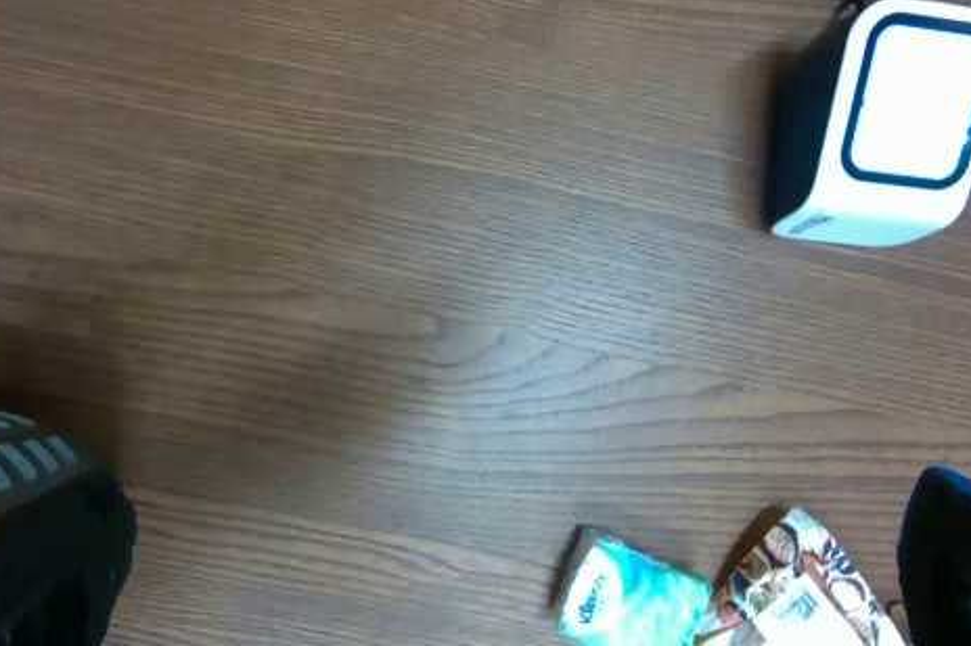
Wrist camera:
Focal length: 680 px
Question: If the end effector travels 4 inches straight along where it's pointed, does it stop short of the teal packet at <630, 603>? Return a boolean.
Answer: true

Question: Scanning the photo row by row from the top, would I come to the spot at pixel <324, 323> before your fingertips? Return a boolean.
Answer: True.

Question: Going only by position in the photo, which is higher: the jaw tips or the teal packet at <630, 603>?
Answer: The jaw tips are higher in the photo.

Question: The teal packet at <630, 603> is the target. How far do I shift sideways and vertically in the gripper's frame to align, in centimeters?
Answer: It's 8 centimeters to the right and 25 centimeters down in the gripper's frame.

